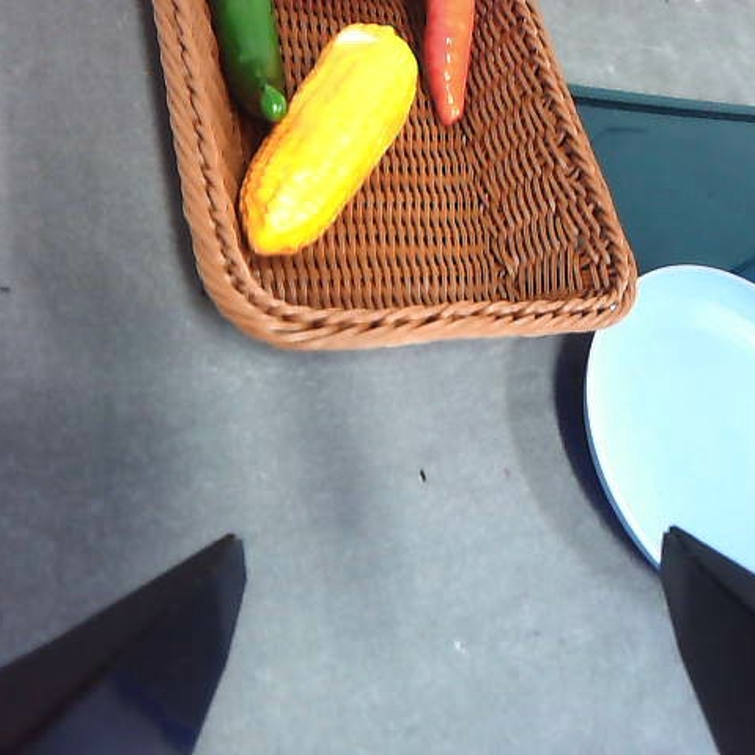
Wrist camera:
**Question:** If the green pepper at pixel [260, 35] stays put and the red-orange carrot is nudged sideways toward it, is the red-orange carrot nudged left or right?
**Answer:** left

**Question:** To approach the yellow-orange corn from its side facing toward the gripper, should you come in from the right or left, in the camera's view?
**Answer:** right

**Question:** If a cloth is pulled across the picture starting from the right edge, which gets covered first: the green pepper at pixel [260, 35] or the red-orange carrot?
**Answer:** the red-orange carrot

